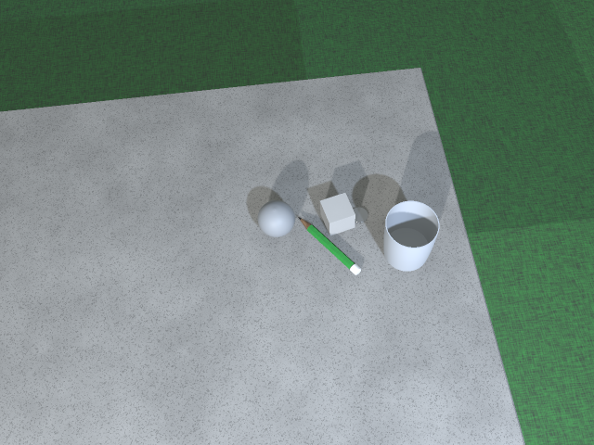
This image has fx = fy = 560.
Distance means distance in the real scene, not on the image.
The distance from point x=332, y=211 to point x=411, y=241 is 4 inches.
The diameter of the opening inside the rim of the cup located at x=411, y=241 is 2 inches.
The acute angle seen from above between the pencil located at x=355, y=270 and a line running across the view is 47 deg.
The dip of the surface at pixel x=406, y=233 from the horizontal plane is 2 deg.
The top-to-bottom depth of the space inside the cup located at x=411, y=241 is 2 inches.
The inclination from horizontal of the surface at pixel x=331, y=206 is 0 deg.
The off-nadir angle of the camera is 29 deg.
